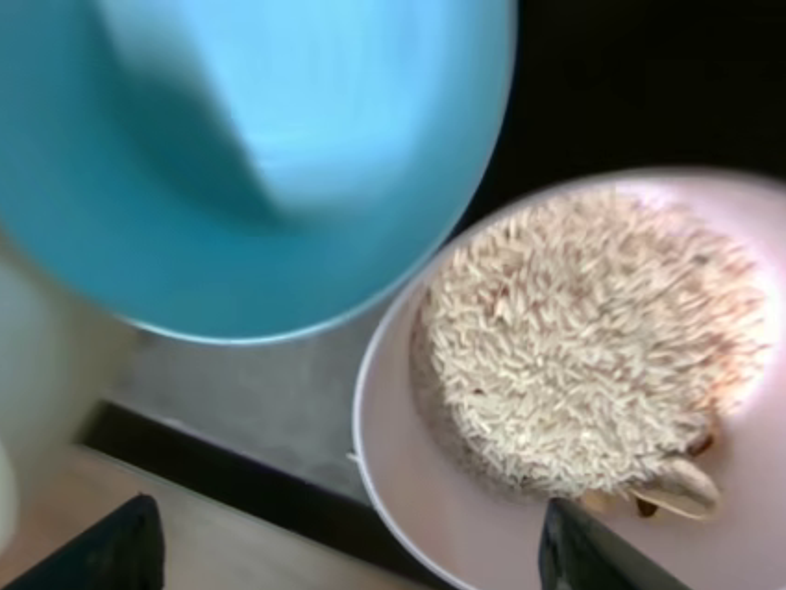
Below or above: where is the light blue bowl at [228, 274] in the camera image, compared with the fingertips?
In the camera image, the light blue bowl at [228, 274] is above the fingertips.

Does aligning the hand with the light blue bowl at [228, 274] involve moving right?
no

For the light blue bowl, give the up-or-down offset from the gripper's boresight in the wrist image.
Move 2.1 cm up.

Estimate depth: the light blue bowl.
It's about 15.0 cm away.

